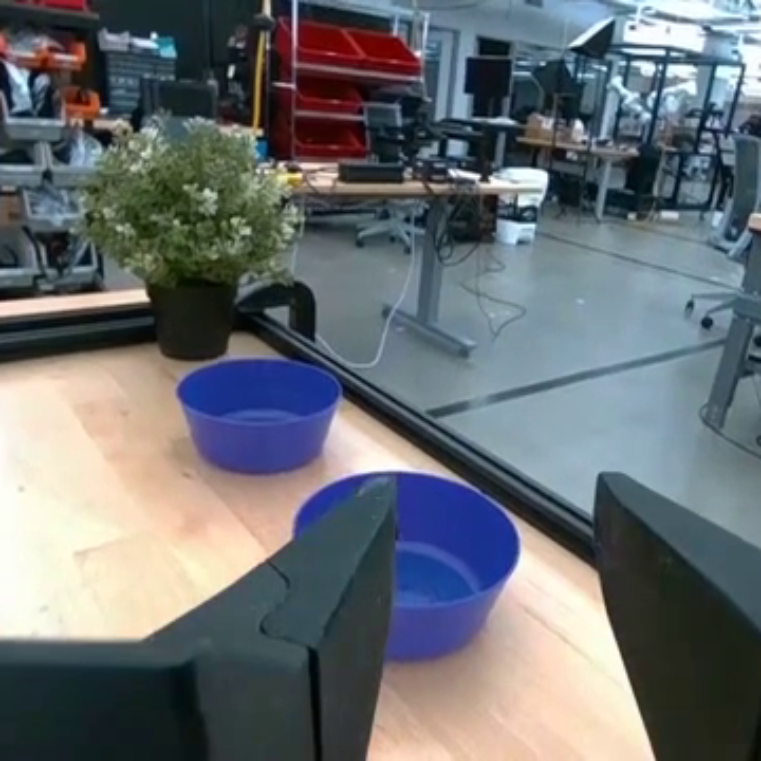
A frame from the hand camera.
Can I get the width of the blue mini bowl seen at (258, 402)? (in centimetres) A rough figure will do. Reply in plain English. I'd say 10 cm.
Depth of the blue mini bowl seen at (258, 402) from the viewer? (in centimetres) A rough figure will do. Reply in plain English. Maybe 56 cm.
